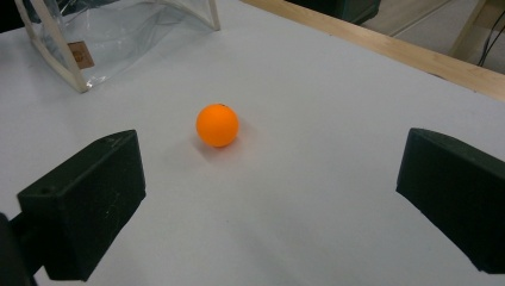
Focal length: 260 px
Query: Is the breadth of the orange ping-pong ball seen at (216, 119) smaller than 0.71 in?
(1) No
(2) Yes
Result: (1)
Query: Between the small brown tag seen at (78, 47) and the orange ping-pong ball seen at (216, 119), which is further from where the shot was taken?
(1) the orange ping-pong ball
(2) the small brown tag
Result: (2)
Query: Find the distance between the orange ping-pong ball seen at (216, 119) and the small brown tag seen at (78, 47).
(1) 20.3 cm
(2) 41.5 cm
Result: (1)
